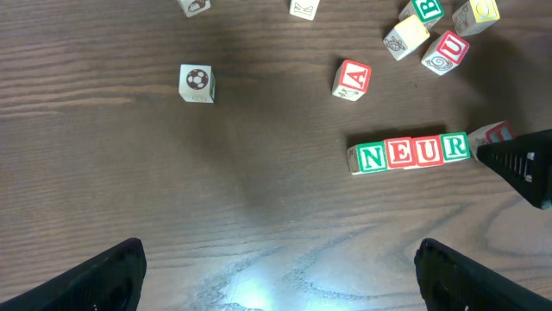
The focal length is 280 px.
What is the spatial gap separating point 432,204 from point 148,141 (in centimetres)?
32.2

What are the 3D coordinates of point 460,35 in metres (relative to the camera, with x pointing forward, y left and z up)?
(0.338, -0.222, 0.146)

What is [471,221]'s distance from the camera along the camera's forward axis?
31.7 cm

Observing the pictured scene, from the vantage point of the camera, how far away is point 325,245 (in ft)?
0.99

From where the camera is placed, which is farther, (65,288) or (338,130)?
(338,130)

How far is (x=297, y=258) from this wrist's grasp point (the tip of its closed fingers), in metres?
0.22

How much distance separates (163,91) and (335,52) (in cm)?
20.0

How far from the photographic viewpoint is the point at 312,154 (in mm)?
311

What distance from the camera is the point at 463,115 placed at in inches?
13.07

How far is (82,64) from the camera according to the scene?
0.990 feet

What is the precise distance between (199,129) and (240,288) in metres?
0.17

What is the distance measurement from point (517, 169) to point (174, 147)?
0.34m

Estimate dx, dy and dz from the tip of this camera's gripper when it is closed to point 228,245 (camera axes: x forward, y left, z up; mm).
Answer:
(197, 51, -60)

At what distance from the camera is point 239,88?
0.31m

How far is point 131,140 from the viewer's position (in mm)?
297

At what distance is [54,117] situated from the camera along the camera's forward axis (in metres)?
0.29

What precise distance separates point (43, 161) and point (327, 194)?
30.0cm

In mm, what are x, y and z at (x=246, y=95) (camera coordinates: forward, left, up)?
(313, 35, 67)

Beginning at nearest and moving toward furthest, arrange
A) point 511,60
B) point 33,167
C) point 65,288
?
point 65,288, point 33,167, point 511,60

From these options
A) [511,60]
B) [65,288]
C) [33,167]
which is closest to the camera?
[65,288]

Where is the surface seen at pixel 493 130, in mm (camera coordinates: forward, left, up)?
(293, -228, 27)

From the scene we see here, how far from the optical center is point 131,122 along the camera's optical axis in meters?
0.30

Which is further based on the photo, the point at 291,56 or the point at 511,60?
the point at 511,60

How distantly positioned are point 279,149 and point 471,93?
24.4 cm

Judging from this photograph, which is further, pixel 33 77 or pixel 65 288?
pixel 33 77

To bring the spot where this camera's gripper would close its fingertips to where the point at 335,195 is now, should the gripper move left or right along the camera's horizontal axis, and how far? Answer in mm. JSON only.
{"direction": "right", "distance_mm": 64}

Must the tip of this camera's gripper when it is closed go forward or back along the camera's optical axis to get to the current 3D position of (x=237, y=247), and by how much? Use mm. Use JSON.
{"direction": "forward", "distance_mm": 197}
